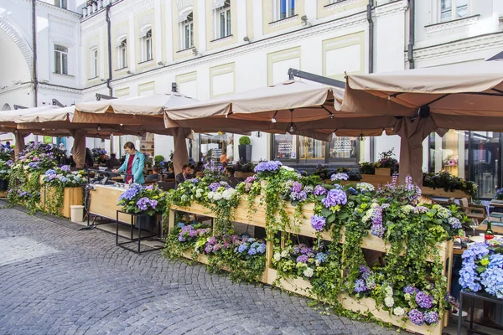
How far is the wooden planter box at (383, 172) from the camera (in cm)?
835.2
